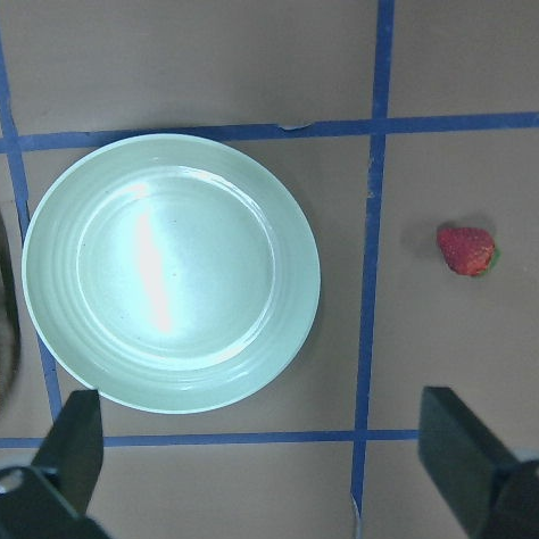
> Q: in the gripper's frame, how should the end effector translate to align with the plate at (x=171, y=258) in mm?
51 millimetres to the left, 5 millimetres up
